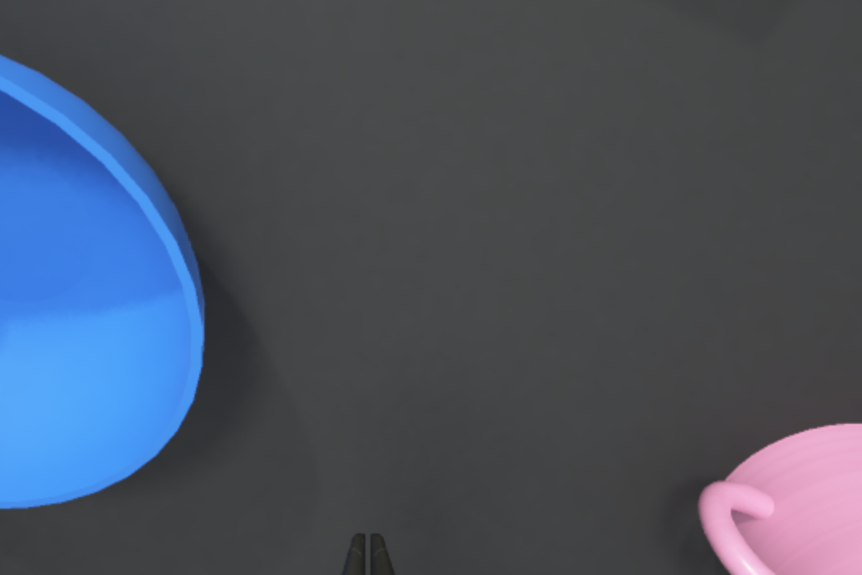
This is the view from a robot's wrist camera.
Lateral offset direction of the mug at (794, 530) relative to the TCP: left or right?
Right, as far as I can tell.
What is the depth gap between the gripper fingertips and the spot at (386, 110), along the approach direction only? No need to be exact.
About 12 cm.
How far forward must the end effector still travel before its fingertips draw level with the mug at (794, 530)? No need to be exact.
Around 8 cm forward.
